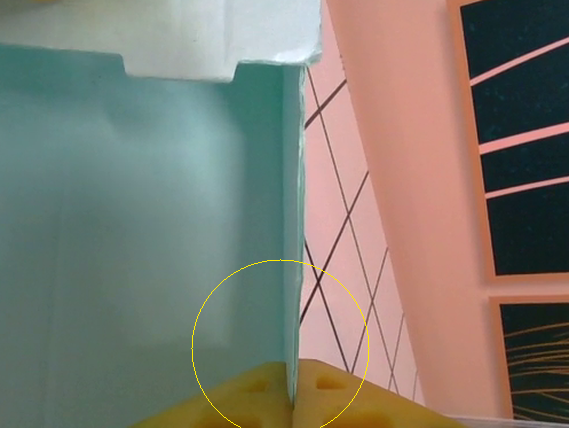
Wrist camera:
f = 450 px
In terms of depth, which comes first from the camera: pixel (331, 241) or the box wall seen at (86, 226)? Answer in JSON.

{"value": "box wall seen at (86, 226)"}

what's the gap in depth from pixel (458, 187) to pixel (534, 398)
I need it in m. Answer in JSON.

{"value_m": 0.108}

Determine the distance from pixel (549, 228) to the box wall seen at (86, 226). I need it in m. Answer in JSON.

{"value_m": 0.509}

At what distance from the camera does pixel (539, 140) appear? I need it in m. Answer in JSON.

{"value_m": 0.457}

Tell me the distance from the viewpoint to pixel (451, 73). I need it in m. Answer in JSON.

{"value_m": 0.452}

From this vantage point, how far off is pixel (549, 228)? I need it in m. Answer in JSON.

{"value_m": 0.496}

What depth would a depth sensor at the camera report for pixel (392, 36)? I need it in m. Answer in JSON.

{"value_m": 0.452}

